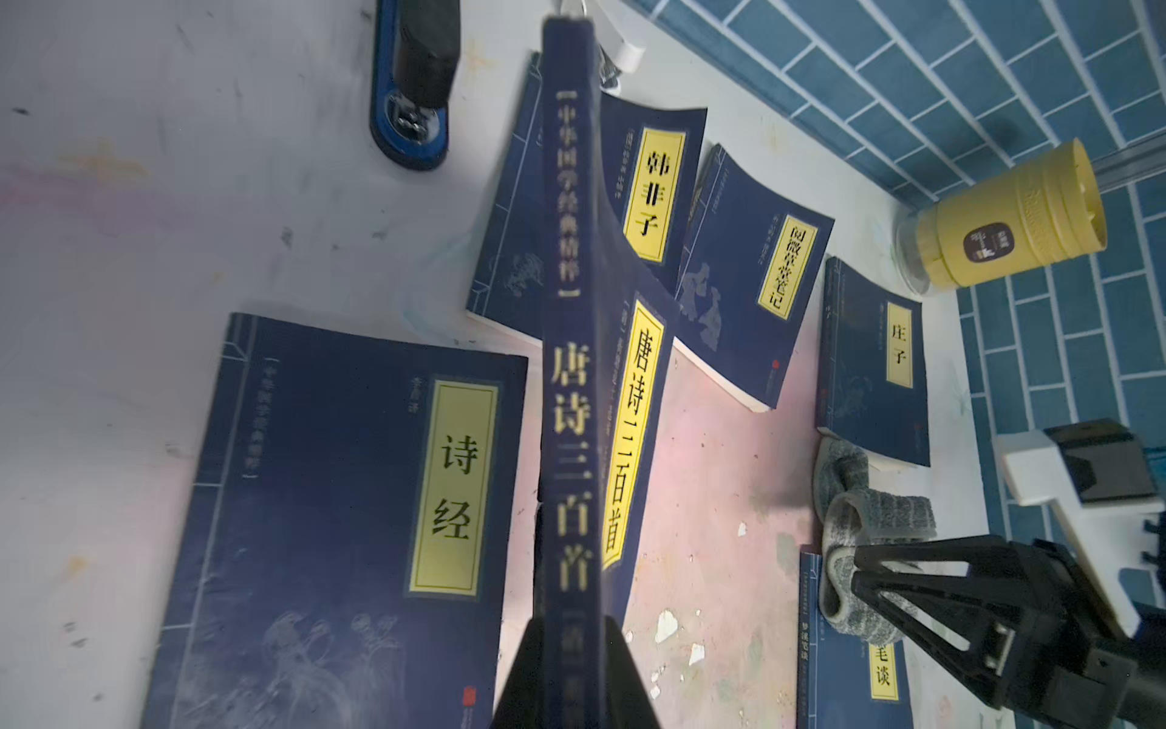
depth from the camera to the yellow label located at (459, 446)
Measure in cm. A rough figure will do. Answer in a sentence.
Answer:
The yellow label located at (459, 446) lies at roughly 19 cm from the camera.
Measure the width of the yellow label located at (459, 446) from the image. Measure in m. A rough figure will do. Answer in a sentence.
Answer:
Side to side, the width of the yellow label located at (459, 446) is about 0.03 m.
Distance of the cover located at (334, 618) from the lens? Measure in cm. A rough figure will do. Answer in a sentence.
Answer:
From where the picture was taken, the cover located at (334, 618) is about 17 cm away.
